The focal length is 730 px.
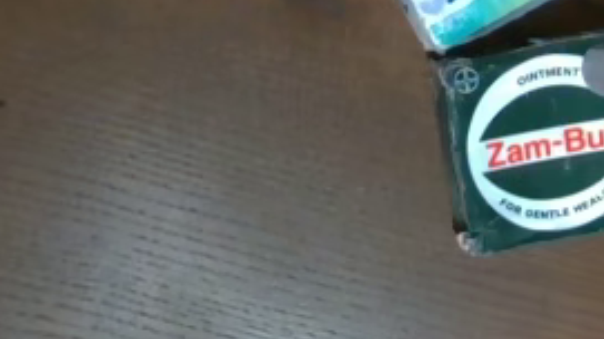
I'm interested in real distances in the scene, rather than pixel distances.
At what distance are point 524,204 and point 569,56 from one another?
4.7cm

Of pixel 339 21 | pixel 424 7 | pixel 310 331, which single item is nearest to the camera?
pixel 424 7

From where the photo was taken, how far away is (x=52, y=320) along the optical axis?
263 mm

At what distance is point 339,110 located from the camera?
0.244 metres

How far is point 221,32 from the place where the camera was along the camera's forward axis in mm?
240

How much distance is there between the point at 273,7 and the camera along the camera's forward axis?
23.8cm

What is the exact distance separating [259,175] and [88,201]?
0.060 meters

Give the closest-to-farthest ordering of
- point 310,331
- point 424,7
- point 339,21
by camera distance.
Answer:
point 424,7 < point 339,21 < point 310,331

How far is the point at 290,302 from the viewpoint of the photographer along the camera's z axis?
0.259 meters

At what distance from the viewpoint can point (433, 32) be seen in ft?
0.689

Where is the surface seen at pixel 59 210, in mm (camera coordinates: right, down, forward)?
(-83, 14, 255)

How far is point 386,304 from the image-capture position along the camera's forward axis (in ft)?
0.846

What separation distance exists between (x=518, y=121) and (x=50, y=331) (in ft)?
0.582

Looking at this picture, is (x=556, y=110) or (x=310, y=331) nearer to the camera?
(x=556, y=110)

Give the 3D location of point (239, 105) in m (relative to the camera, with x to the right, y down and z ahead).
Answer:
(-0.020, -0.021, 0.245)

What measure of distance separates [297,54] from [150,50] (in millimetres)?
48

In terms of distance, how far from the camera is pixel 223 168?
250 millimetres

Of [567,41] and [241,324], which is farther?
[241,324]

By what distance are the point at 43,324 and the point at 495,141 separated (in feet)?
0.557

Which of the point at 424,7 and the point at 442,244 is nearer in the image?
the point at 424,7

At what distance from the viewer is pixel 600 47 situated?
0.700ft

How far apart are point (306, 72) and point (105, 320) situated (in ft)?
0.371

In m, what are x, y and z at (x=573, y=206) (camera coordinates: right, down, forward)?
(0.086, 0.012, 0.223)
